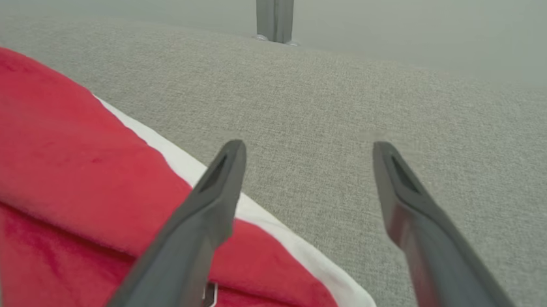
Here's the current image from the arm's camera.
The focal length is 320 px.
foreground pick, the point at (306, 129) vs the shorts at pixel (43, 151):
The shorts at pixel (43, 151)
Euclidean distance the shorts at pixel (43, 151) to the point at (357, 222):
6.4 inches
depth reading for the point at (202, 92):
10.4 inches
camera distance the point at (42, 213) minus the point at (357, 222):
-1.2 inches
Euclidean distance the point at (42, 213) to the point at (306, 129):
6.2 inches
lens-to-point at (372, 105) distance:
10.4 inches
